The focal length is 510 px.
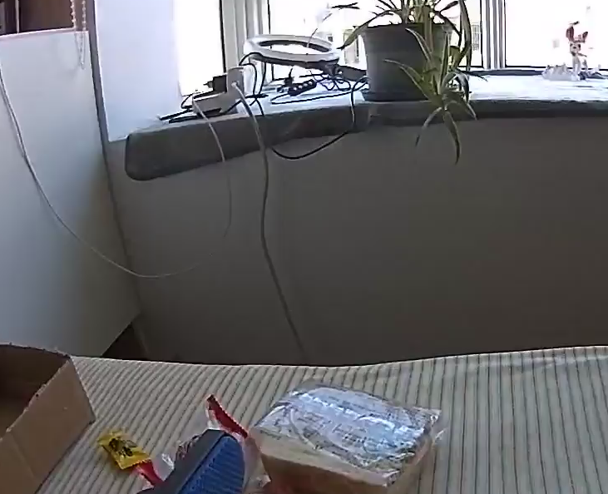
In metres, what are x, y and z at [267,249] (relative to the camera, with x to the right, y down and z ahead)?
(-0.059, 0.003, 0.818)

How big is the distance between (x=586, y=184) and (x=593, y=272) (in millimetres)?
145

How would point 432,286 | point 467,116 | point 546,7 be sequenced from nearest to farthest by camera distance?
point 467,116, point 432,286, point 546,7

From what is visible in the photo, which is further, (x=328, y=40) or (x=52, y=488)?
(x=328, y=40)

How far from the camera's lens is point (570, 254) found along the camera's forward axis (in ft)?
2.306

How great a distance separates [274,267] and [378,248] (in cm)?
17.2

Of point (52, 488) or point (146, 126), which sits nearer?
point (52, 488)

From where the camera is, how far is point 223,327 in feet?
2.934

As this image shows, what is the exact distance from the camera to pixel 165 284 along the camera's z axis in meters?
0.903

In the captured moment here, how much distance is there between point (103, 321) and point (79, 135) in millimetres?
310

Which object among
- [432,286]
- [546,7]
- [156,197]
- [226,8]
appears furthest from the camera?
[226,8]

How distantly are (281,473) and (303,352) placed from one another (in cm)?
54.5

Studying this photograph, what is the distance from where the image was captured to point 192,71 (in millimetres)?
1280

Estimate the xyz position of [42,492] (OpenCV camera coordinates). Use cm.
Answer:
(-23.3, 18.8, 35.3)

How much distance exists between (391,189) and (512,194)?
17.7cm

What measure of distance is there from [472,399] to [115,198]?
0.720 metres

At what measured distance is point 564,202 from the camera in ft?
2.232

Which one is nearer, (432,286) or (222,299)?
(432,286)

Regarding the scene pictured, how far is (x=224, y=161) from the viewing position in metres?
0.791

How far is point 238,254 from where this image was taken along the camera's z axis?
836mm

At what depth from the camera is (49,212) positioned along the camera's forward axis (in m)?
0.721

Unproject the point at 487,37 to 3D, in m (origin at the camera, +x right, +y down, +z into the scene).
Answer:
(0.486, -0.608, 1.309)

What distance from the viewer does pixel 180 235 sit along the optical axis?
2.816 ft
